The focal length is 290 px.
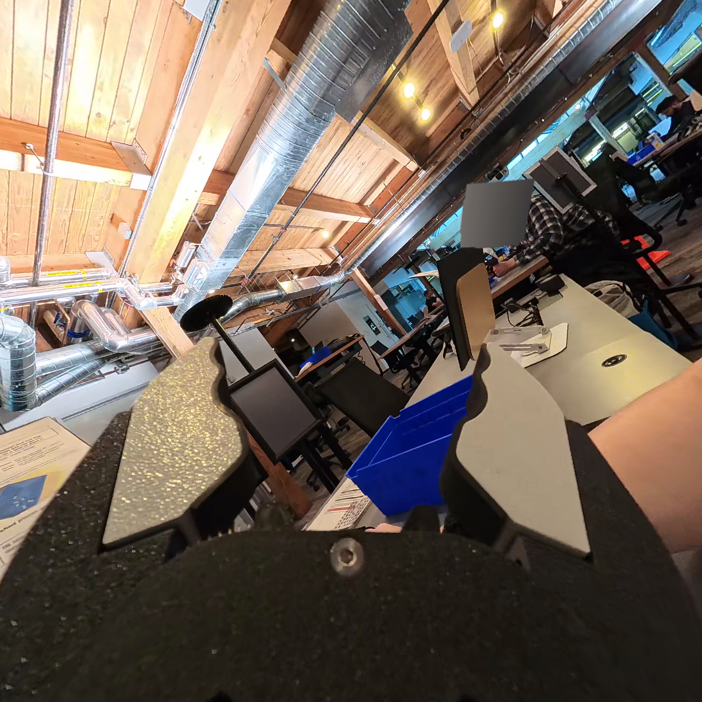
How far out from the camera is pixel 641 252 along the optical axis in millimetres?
1791

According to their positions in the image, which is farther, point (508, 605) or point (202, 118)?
point (202, 118)

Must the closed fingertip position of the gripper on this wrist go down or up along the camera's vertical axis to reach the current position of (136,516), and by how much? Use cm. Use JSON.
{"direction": "down", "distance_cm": 4.0}

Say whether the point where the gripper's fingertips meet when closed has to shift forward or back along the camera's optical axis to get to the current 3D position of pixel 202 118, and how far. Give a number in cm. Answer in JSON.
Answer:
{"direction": "forward", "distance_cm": 188.0}

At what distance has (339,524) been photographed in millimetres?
616

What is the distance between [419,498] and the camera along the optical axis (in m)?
0.476

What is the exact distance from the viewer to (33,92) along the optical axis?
71.33 inches

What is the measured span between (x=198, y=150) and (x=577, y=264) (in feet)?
8.866

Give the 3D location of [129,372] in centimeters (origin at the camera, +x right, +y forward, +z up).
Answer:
(-285.5, 380.4, -27.6)

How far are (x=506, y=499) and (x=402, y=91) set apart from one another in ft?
16.933

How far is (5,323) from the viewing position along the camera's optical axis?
2080mm

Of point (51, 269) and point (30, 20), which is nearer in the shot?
point (30, 20)

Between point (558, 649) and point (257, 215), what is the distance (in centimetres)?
316.1

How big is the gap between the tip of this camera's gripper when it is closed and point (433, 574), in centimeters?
10.7

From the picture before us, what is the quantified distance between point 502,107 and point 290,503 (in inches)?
248.69

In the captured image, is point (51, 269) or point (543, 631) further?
point (51, 269)

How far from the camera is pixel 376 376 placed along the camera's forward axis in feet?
5.505

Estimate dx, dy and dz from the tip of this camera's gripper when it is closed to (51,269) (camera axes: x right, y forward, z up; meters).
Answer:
(-2.730, 2.544, 0.738)

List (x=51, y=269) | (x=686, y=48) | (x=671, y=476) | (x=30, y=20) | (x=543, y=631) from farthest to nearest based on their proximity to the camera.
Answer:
(x=686, y=48)
(x=51, y=269)
(x=30, y=20)
(x=671, y=476)
(x=543, y=631)

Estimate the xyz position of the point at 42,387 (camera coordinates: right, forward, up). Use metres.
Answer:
(-2.896, 2.766, -0.338)

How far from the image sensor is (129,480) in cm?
6.4

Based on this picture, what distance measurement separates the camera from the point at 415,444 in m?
0.670

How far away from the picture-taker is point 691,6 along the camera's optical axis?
14.128ft

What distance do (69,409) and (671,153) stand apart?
7.102m

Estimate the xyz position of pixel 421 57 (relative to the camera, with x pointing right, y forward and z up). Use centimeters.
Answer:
(85.6, 356.2, 355.3)

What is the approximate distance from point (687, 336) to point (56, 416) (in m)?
5.197

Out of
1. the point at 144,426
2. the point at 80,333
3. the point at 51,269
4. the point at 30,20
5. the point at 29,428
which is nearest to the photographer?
the point at 144,426
